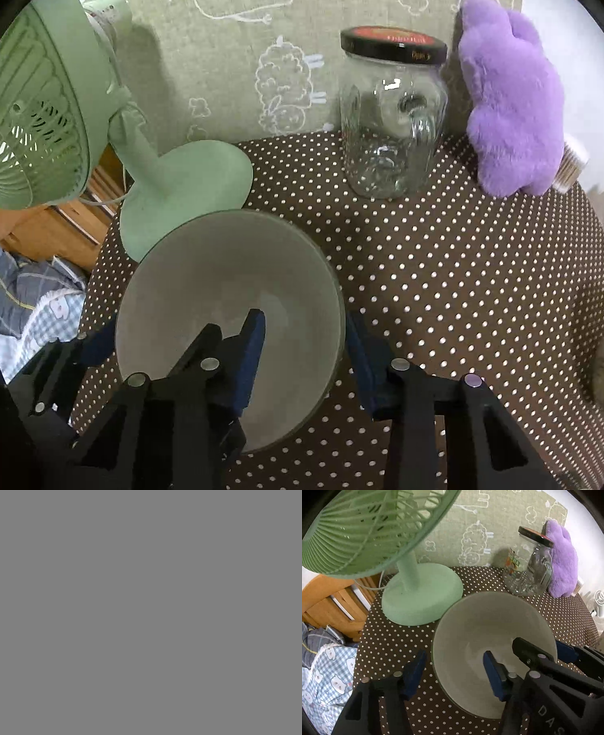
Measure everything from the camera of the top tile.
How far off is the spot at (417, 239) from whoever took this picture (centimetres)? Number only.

18.6

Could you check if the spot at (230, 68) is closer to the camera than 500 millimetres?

Yes.

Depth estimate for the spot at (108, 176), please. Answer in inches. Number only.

10.9

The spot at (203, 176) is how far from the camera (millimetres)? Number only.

232

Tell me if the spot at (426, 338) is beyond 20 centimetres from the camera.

No.

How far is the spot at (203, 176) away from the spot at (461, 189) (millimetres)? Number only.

258

